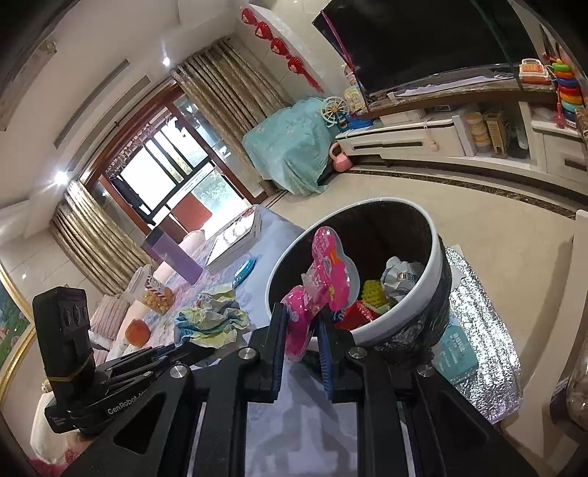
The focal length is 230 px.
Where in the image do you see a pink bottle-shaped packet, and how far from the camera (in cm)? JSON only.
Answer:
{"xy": [323, 279], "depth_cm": 11.0}

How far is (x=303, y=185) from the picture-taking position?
5.849 feet

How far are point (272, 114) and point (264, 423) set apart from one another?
2.730m

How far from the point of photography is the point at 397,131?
3.376 ft

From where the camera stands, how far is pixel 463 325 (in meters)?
0.307

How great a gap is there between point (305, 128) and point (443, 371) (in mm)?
1846

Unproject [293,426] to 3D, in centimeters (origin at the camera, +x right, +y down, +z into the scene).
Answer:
(-0.3, 14.6, 14.7)

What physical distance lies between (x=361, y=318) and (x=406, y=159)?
1.278m

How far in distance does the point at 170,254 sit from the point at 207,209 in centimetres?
333.5

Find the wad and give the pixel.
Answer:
(211, 323)

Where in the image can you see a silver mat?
(485, 352)

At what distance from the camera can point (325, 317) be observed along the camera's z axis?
4.05 inches

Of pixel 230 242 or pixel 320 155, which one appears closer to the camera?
pixel 230 242

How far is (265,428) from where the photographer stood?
0.520 feet

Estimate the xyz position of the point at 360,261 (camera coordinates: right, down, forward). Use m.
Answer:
(0.091, 0.014, 0.318)

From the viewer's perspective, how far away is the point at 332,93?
4.892 feet

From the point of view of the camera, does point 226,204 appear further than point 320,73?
Yes

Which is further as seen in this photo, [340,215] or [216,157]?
[216,157]

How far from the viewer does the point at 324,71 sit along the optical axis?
1.410 metres

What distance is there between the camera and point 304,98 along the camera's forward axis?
1.965m
